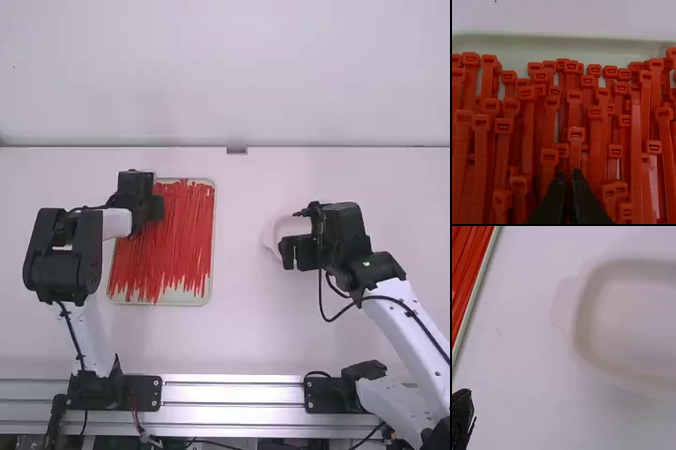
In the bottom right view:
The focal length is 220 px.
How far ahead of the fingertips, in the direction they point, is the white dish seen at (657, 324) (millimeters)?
~156 mm
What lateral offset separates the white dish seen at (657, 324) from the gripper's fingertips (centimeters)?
9.5 cm right
